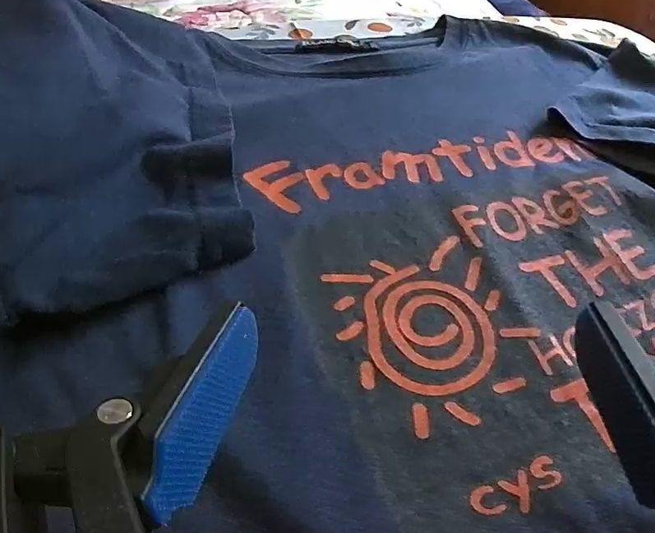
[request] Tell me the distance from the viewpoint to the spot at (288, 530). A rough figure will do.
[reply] 0.13 metres
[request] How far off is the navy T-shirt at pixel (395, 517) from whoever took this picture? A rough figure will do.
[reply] 0.14 metres
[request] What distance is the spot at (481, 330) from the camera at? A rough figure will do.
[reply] 0.18 metres
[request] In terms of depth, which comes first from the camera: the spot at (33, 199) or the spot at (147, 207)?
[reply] the spot at (33, 199)
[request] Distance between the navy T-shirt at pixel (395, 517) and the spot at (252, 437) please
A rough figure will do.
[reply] 0.05 metres
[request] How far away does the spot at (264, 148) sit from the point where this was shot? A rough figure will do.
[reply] 0.25 metres
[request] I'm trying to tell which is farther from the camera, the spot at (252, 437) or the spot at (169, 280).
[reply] the spot at (169, 280)
